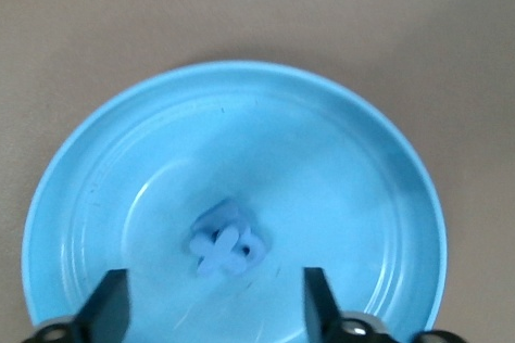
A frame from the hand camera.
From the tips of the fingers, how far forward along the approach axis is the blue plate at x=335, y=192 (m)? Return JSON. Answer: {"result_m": 0.049}
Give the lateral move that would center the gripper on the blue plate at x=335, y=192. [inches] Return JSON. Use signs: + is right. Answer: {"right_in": 2.3}
